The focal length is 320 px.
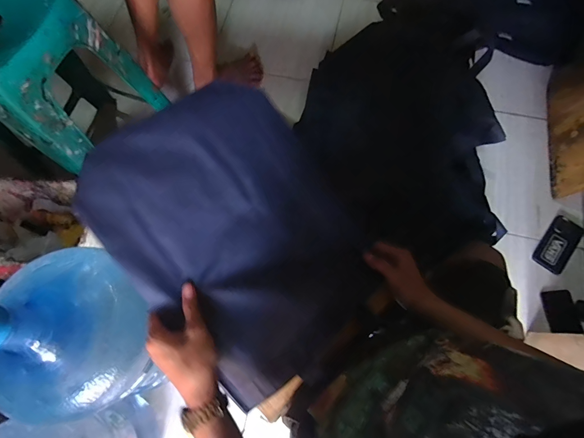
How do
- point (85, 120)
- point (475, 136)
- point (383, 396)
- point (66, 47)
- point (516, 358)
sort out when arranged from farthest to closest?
point (85, 120) > point (475, 136) > point (66, 47) > point (383, 396) > point (516, 358)

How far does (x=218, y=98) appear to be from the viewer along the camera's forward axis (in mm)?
449

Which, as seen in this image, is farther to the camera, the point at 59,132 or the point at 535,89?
the point at 535,89

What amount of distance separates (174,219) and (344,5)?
1093 millimetres

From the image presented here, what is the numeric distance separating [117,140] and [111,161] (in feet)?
0.10

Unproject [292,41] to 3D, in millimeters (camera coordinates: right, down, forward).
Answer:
(0, -651, 1173)

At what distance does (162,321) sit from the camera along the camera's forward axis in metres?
0.41

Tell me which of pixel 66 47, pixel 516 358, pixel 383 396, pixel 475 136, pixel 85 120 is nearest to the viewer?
pixel 516 358

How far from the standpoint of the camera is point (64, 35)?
21.89 inches

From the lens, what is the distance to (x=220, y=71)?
1013 millimetres

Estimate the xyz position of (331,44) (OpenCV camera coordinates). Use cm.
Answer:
(13.9, -61.6, 112.7)

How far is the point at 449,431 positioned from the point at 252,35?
130.0 centimetres

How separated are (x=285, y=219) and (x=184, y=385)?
0.813ft

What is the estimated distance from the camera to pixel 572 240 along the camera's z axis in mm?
865

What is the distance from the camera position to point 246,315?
44.5 centimetres

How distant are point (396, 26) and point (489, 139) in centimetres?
41.4

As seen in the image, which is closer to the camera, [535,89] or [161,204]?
[161,204]

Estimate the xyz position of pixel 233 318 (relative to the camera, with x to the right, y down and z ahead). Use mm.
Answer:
(-81, 138, 439)

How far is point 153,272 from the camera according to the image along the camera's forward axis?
1.360ft

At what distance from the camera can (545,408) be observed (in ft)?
0.85

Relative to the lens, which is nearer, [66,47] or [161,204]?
[161,204]

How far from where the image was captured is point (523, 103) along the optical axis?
1004 millimetres

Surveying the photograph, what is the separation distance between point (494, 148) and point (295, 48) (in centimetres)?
75.4
